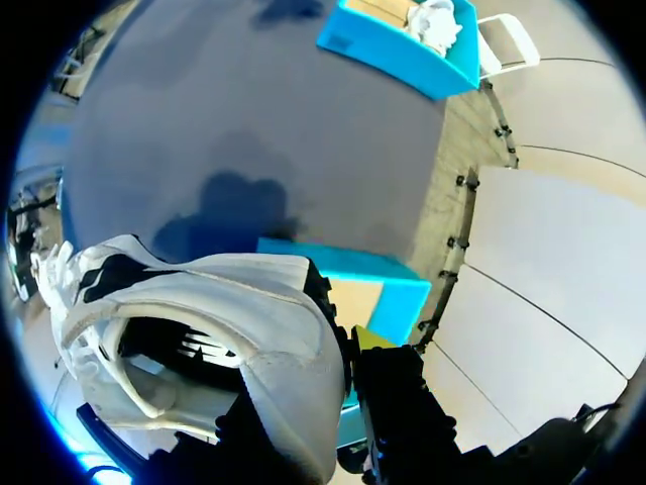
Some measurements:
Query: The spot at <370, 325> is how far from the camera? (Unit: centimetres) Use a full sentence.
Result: In this image, the depth of the spot at <370, 325> is roughly 51.6 cm.
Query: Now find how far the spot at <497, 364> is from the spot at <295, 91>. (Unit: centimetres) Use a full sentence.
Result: The actual distance between the spot at <295, 91> and the spot at <497, 364> is close to 186.2 cm.
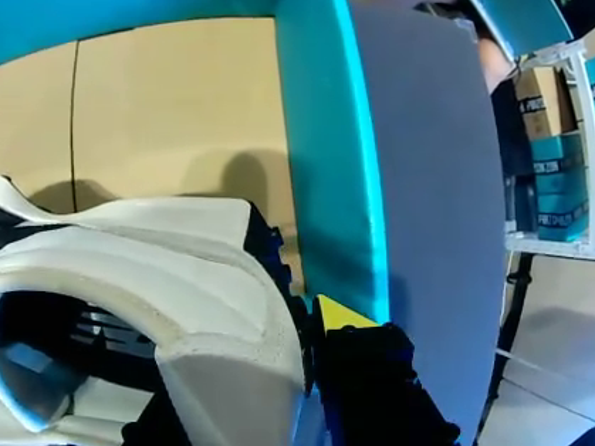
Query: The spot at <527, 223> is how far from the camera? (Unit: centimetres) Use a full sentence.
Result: In this image, the depth of the spot at <527, 223> is roughly 105.5 cm.
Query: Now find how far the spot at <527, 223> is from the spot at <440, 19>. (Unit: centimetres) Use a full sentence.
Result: The actual distance between the spot at <440, 19> and the spot at <527, 223> is close to 114.8 cm.
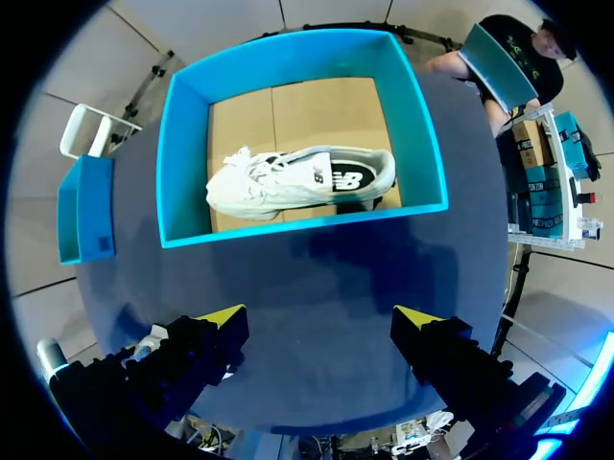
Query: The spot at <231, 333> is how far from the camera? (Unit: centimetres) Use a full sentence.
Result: In this image, the depth of the spot at <231, 333> is roughly 8.7 cm.
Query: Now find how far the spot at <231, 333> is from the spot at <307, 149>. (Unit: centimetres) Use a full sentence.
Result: The actual distance between the spot at <307, 149> and the spot at <231, 333> is close to 22.1 cm.
